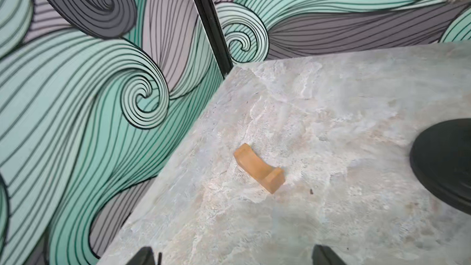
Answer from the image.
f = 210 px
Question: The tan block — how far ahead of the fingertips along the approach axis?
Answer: about 17.8 centimeters

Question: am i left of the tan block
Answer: yep

